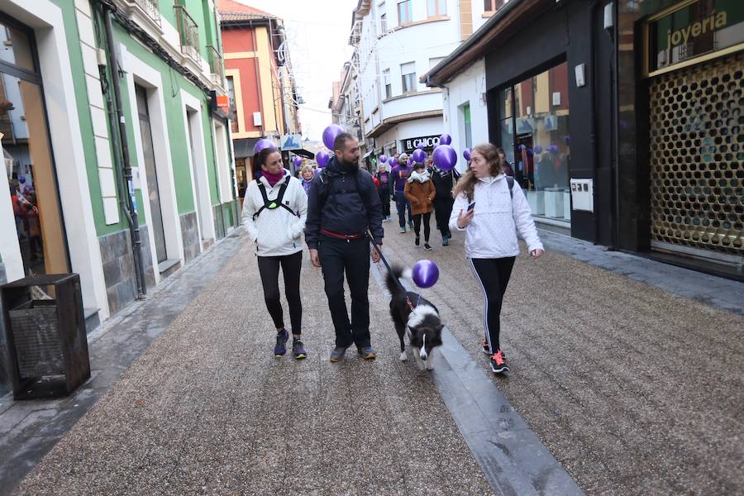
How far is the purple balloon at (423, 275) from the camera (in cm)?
432.0
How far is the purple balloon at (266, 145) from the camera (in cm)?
490.6
